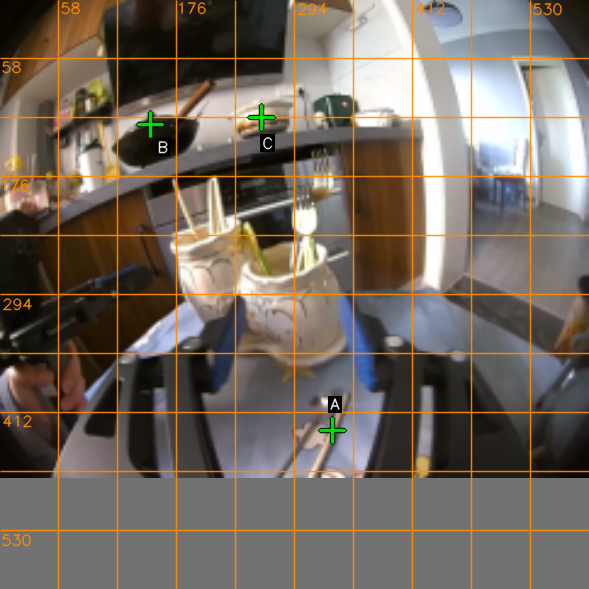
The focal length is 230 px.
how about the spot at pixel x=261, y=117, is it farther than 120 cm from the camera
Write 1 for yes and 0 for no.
0
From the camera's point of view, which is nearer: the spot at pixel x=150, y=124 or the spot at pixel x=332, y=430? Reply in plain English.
Of the spot at pixel x=150, y=124 and the spot at pixel x=332, y=430, the camera is closer to the spot at pixel x=332, y=430.
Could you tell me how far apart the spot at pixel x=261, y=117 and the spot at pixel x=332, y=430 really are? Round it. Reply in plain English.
The estimated distance from the spot at pixel x=332, y=430 to the spot at pixel x=261, y=117 is 89 cm.
